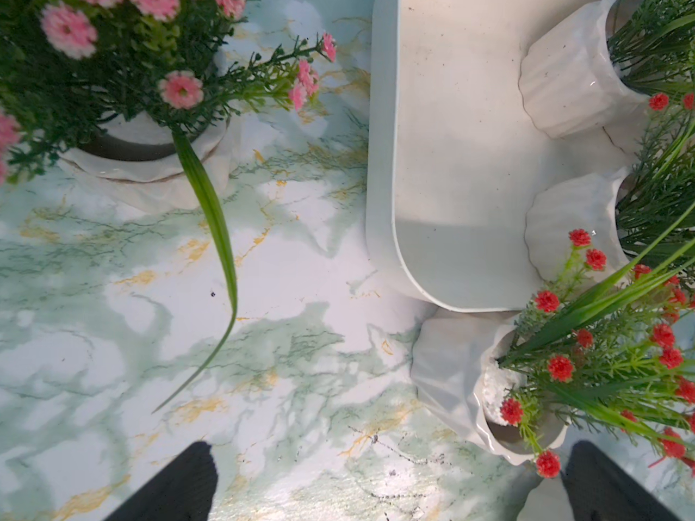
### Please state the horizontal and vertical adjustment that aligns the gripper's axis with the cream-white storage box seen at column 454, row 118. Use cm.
right by 6.1 / up by 4.6

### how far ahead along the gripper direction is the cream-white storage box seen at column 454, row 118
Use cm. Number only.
26.2

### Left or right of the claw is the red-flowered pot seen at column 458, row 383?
right

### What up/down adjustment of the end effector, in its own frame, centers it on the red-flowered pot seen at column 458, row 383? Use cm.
down by 7.8

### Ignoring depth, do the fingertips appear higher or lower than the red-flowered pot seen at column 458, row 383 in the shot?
lower

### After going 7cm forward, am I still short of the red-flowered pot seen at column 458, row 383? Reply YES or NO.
YES

